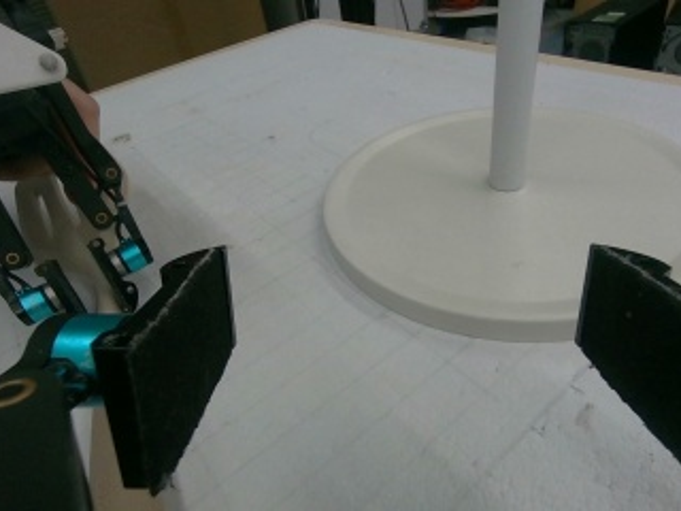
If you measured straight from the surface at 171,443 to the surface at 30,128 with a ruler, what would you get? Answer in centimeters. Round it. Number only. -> 19
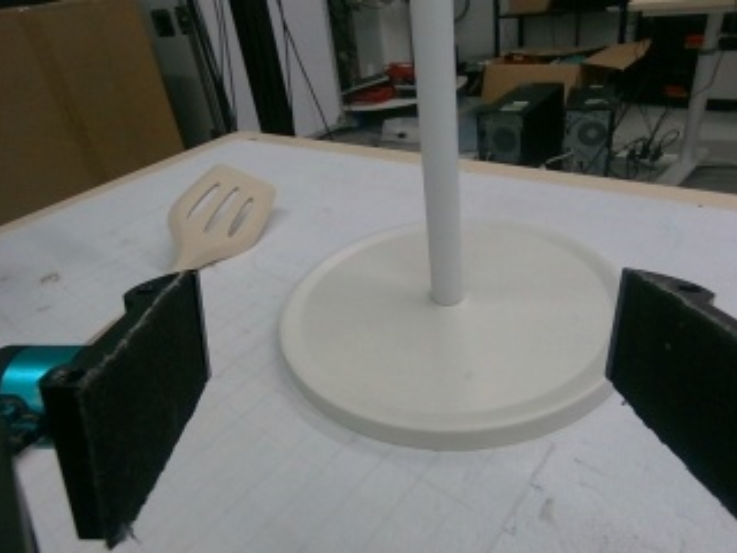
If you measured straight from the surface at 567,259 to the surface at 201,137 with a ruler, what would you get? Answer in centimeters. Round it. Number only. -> 240
